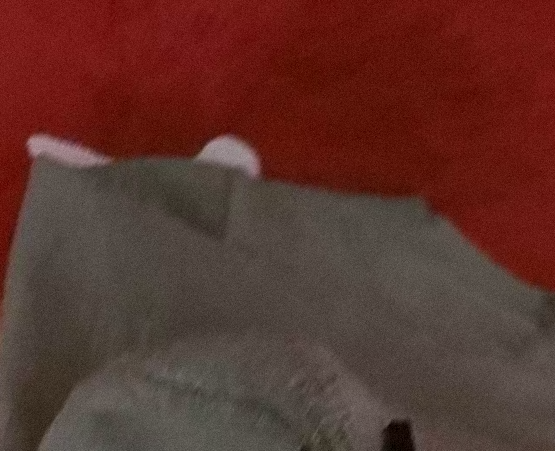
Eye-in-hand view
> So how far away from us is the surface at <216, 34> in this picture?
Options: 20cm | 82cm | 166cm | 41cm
20cm
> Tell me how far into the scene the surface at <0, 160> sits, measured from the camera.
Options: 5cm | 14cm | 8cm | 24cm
24cm
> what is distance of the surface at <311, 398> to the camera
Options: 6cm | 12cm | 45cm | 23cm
12cm
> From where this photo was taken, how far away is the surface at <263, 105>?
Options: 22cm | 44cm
22cm
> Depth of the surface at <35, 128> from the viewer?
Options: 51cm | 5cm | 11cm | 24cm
24cm
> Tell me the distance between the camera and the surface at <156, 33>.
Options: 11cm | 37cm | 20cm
20cm
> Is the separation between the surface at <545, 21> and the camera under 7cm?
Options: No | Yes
No
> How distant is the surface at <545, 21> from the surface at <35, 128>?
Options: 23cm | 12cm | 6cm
23cm
